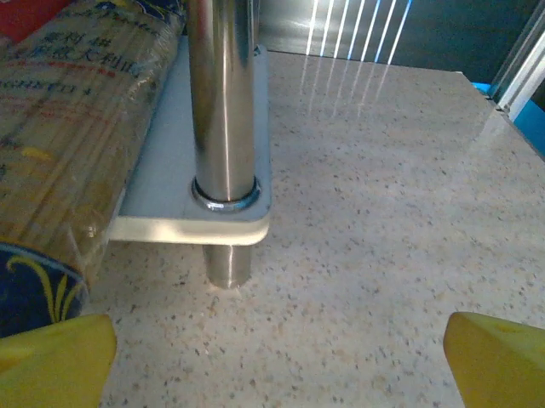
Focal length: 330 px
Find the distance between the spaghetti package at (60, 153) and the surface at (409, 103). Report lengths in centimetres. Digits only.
35.4
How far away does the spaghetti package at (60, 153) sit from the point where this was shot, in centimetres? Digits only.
11.3
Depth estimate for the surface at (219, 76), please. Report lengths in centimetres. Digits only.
10.4
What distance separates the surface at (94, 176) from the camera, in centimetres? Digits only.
11.6
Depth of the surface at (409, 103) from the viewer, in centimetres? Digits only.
36.9
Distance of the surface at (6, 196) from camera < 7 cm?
Nope
